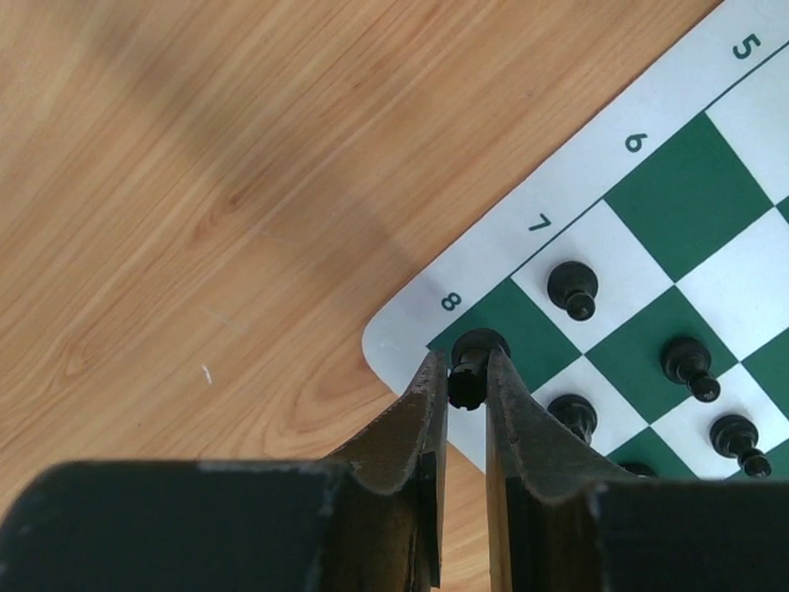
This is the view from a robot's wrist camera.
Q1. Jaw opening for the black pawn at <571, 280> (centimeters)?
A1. 1.5 cm wide.

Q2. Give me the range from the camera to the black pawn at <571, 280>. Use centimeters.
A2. Maybe 16.2 cm.

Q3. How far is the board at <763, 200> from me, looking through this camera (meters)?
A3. It's 0.160 m away.

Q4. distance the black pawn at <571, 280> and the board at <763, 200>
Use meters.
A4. It comes to 0.063 m.

